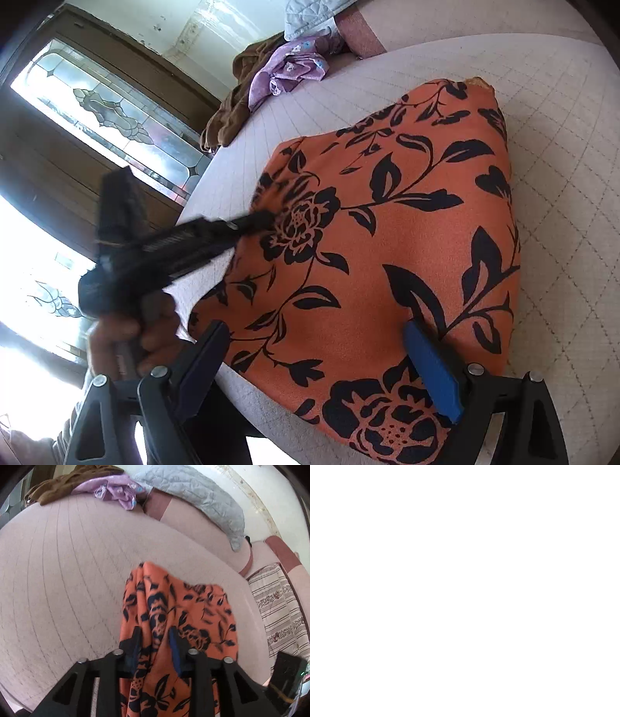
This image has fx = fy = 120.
What distance separates point x=199, y=591 from the camera?
[A] 31.2 cm
[B] 45.5 cm
[C] 21.3 cm
Answer:
[C] 21.3 cm
I want to know how far point x=240, y=518 is from the camera.
[A] 19.3 cm
[B] 41.9 cm
[C] 8.9 cm
[D] 90.6 cm
Answer:
[B] 41.9 cm
Quick one: depth of point x=188, y=511?
[A] 17.3 cm
[B] 44.3 cm
[C] 27.7 cm
[D] 10.8 cm
Answer:
[B] 44.3 cm
